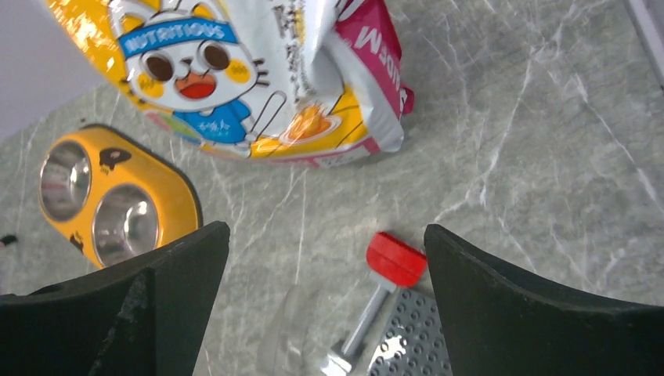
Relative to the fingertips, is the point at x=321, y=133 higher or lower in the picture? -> Higher.
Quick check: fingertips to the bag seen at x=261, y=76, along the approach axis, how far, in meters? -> 0.177 m.
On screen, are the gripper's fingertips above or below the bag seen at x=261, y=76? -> Below.
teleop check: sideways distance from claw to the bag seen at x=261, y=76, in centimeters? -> Left 6.0 cm.
